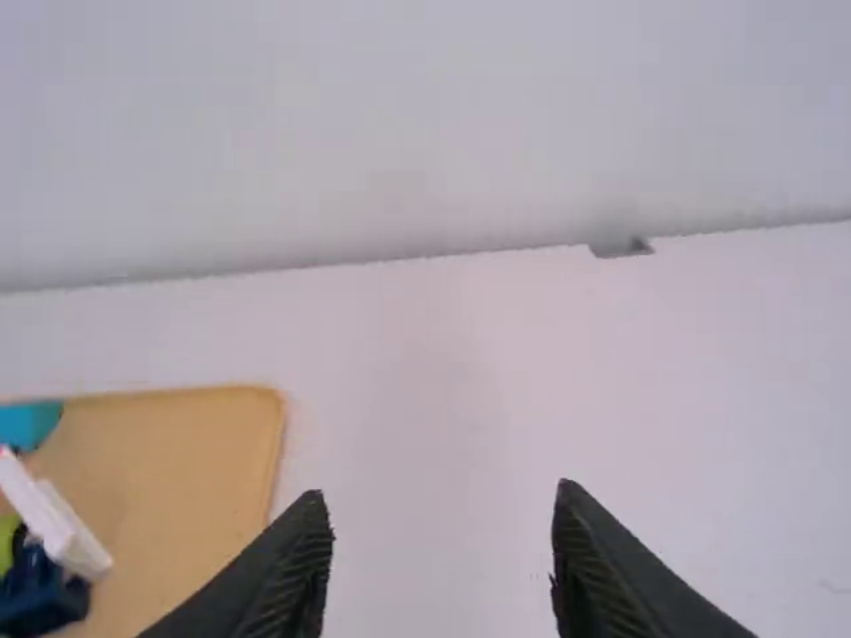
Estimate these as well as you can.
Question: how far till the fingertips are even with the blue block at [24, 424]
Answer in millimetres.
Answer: approx. 233 mm

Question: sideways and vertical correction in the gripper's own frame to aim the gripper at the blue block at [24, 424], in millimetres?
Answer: left: 300 mm; down: 157 mm

